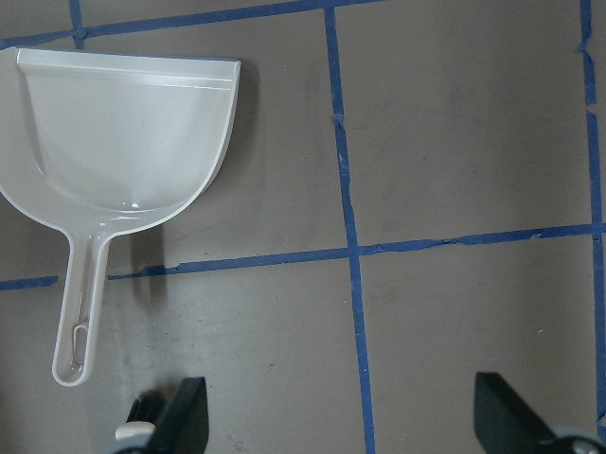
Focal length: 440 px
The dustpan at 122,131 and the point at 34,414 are 31.6 cm apart.
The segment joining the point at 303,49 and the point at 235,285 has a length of 23.8 cm.
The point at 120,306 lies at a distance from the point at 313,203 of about 22.4 cm.
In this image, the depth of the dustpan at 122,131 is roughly 43.0 cm.
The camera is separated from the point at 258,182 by 43.2 cm.
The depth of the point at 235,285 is 44.4 cm.
